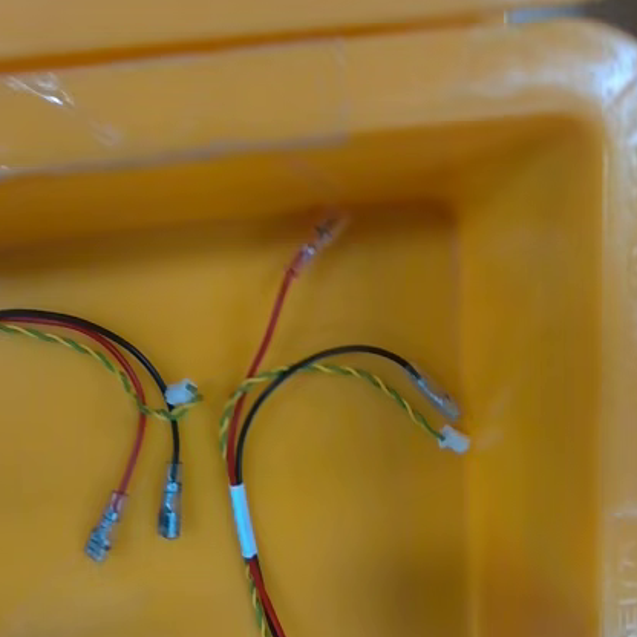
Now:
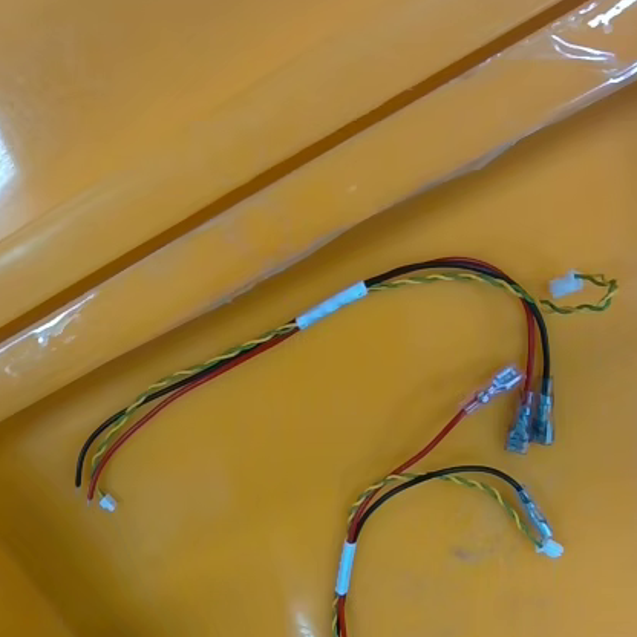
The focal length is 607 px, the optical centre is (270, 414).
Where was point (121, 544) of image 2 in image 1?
out of view
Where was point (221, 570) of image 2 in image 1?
out of view
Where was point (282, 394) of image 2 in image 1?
out of view
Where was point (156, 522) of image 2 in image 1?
out of view
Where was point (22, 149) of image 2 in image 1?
out of view
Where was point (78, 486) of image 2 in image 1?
out of view
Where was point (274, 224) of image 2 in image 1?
out of view
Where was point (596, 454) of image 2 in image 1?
[182, 587]
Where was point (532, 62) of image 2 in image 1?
[33, 96]
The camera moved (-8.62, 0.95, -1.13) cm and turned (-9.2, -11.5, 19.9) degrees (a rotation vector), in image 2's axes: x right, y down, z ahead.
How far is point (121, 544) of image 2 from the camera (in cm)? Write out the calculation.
Match in image 1: out of view, so can't triangulate
Depth ~ 22.8 cm
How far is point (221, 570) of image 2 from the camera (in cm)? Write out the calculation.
Match in image 1: out of view, so can't triangulate
Depth ~ 23.0 cm
